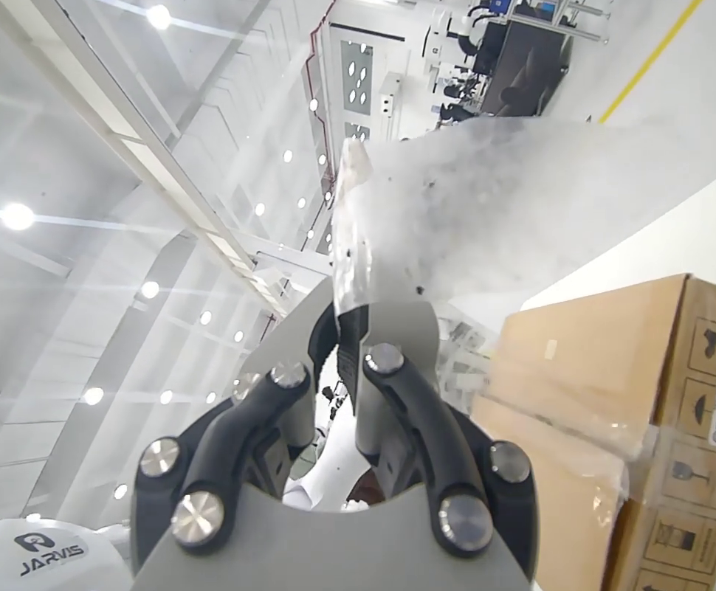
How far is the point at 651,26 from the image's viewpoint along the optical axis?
192.5cm

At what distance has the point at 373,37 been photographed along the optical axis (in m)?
5.239

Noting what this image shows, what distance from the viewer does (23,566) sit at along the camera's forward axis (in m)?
0.276

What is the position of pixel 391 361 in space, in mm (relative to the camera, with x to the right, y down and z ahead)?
(7, 16, 87)

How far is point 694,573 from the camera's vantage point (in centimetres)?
20.0

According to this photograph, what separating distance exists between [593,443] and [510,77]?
4.201 m

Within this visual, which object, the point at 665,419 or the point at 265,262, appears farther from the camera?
the point at 265,262

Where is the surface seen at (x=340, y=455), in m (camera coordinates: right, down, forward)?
(-0.036, 0.288, 0.639)

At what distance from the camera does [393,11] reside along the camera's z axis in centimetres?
481.2

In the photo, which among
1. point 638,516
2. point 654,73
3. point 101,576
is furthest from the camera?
point 654,73

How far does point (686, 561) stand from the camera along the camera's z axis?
20.2cm

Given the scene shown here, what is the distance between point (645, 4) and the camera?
6.689ft

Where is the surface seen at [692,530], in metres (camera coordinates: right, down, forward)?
(0.204, 0.143, 0.204)

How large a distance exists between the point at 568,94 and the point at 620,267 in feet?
11.427

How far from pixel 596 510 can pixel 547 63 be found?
4211 millimetres

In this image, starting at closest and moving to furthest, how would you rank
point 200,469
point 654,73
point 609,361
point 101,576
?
point 200,469, point 609,361, point 101,576, point 654,73

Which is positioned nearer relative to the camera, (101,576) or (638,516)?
(638,516)

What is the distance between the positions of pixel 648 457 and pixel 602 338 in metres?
0.101

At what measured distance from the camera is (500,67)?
3.433 meters

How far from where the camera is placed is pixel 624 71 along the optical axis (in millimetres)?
2142

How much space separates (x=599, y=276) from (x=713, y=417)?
464 millimetres

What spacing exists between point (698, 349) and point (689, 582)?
0.463ft

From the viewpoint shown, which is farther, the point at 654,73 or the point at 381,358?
the point at 654,73
